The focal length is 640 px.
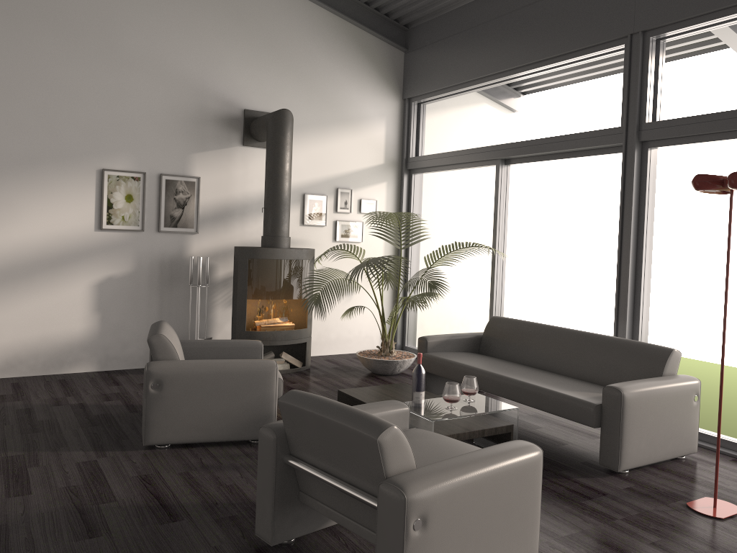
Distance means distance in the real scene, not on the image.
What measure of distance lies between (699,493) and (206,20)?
587 centimetres

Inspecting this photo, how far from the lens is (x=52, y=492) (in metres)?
3.29

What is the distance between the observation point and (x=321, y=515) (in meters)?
2.92

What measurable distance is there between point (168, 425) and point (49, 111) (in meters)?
3.38

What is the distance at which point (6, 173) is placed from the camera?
562 cm

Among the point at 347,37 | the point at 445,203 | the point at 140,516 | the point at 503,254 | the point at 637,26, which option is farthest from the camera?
the point at 445,203

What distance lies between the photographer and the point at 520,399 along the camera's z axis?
14.6 feet

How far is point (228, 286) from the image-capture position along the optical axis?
672 centimetres

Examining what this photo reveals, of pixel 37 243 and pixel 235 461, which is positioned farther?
pixel 37 243

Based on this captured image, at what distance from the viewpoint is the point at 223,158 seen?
6.63m

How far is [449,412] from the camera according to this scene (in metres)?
3.84

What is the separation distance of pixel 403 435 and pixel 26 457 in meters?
2.64

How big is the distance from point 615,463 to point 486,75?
4059mm

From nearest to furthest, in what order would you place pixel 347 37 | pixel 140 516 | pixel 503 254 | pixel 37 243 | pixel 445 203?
pixel 140 516, pixel 37 243, pixel 503 254, pixel 347 37, pixel 445 203

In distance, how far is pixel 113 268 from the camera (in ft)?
20.1

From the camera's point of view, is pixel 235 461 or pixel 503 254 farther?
pixel 503 254

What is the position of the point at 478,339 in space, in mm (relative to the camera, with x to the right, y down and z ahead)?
(993, 793, 5772)

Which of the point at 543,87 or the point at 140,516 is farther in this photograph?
the point at 543,87

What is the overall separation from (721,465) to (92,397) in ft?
15.2

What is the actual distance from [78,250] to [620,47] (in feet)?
16.7

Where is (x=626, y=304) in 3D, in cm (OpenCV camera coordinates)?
(204, 42, 503)

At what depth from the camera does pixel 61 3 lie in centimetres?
579

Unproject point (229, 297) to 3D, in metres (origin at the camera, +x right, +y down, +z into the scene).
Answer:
(-1.46, 0.48, 6.73)
